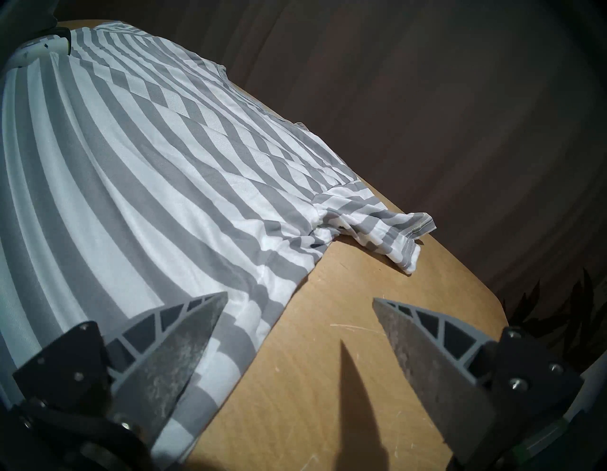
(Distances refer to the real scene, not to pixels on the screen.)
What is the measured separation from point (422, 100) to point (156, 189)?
38.07 inches

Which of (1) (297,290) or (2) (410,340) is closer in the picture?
(2) (410,340)

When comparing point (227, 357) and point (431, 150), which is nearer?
point (227, 357)

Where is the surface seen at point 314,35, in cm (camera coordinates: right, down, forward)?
(5.8, -79.8, 82.3)

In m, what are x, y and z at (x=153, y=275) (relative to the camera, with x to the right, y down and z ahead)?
(-0.070, 0.020, 0.105)

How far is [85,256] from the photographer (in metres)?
0.09

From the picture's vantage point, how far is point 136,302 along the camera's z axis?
0.304 ft

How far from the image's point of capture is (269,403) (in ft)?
0.32

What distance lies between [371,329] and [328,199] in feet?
0.45

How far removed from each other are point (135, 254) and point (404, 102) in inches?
39.28

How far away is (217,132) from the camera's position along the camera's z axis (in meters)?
0.24

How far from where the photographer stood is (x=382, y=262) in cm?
24.2

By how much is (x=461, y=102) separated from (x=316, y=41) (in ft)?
1.99

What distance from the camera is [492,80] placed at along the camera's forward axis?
2.094ft

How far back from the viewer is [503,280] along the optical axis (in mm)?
863

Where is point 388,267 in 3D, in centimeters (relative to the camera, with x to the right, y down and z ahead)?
(9.4, 3.6, 24.2)

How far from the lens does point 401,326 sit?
3.50 inches

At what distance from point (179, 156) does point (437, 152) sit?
93.6cm

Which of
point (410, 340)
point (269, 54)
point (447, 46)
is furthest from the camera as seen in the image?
point (269, 54)

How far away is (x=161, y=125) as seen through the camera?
0.20 metres

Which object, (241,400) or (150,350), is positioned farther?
(241,400)

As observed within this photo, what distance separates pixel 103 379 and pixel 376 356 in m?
0.15

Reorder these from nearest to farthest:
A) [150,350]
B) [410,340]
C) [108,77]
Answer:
[150,350]
[410,340]
[108,77]
